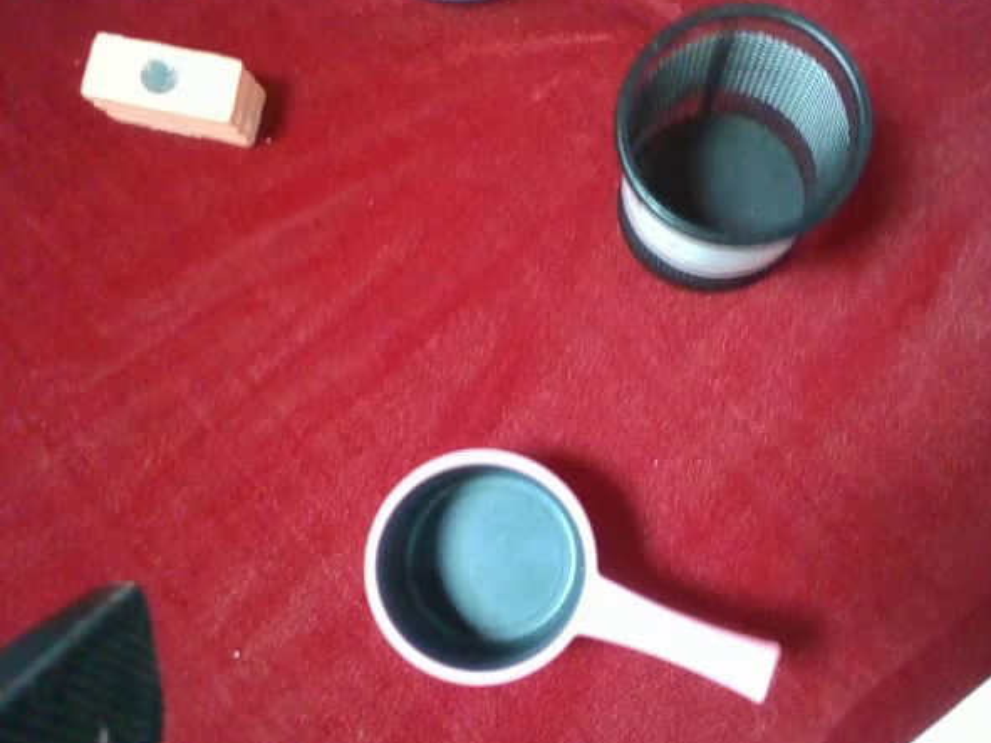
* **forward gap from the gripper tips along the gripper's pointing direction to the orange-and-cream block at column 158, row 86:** 0.346 m.
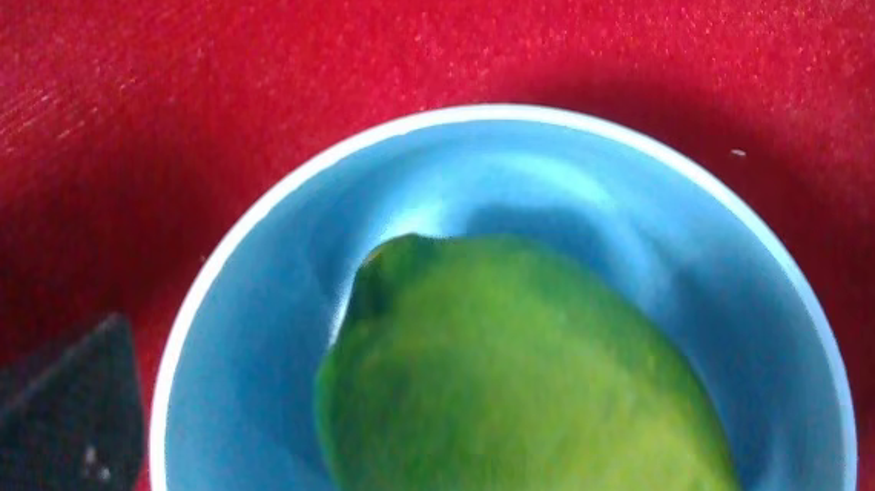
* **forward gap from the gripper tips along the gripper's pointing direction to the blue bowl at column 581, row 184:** 0.073 m.
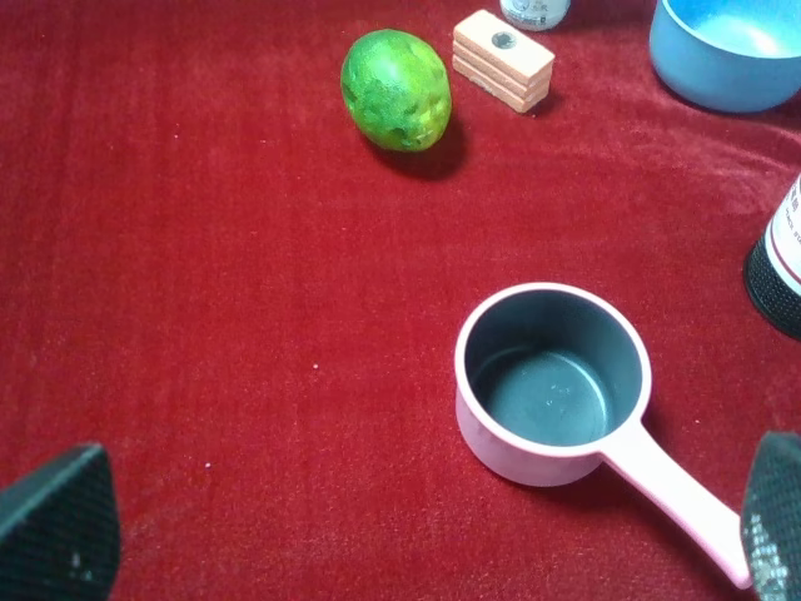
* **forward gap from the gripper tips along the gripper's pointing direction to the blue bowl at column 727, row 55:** 0.378 m.
